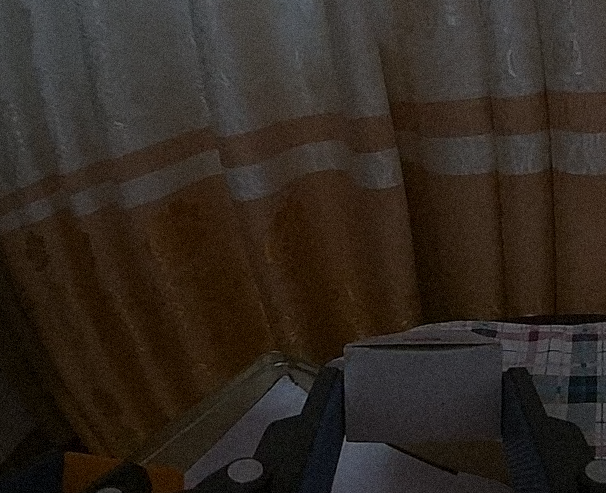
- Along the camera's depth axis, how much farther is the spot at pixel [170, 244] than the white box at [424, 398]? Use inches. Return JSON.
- {"answer_in": 19.5}
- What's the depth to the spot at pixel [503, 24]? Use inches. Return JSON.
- {"answer_in": 12.3}
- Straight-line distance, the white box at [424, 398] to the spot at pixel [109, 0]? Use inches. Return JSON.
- {"answer_in": 22.5}
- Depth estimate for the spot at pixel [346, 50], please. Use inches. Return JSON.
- {"answer_in": 14.9}
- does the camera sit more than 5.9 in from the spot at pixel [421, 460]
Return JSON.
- {"answer": true}
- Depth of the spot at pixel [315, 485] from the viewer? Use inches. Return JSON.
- {"answer_in": 3.3}
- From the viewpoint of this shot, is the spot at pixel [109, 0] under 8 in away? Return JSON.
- {"answer": false}
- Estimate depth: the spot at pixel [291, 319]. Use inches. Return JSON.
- {"answer_in": 20.2}
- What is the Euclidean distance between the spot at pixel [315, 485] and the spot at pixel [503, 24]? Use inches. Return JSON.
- {"answer_in": 13.7}
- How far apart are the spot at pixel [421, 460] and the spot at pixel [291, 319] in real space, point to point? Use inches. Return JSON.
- {"answer_in": 10.6}
